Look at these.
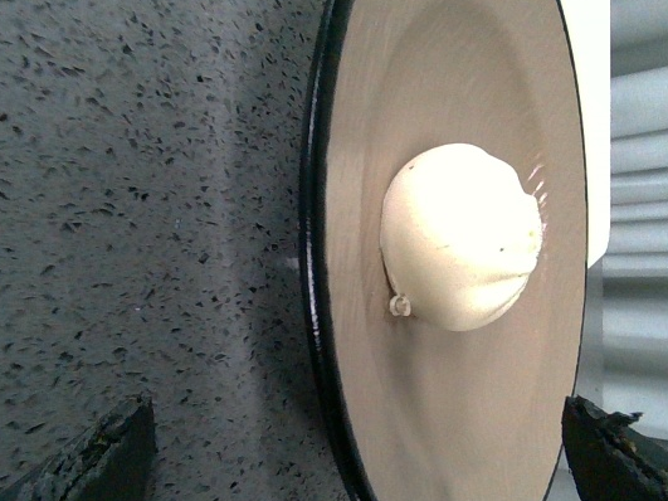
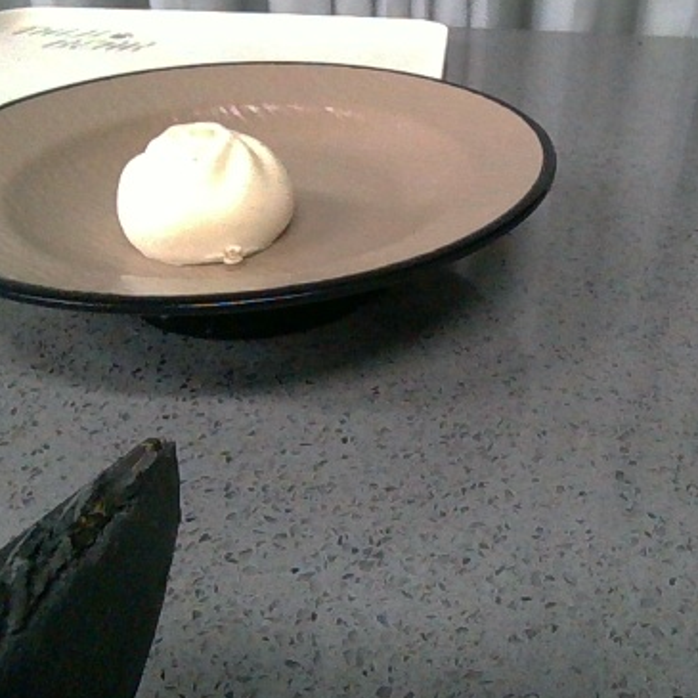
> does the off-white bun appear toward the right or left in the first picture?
right
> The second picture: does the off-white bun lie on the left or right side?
left
